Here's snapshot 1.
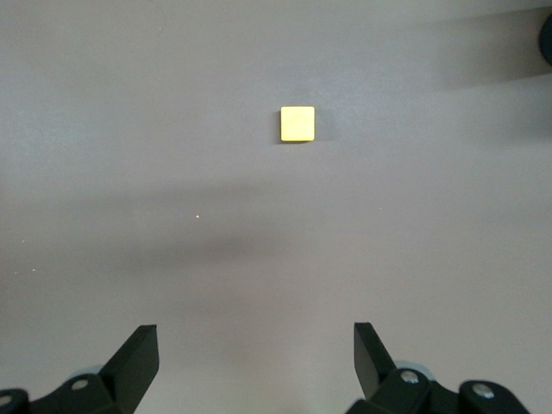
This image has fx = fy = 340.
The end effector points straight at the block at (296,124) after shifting 4.3 cm to the right and 14.5 cm up.
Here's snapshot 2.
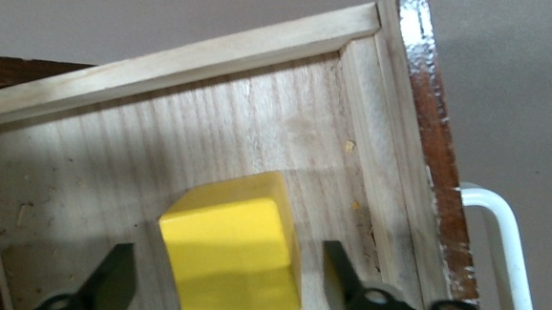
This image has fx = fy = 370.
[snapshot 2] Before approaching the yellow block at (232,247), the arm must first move 0.3 cm to the right and 1.3 cm up.
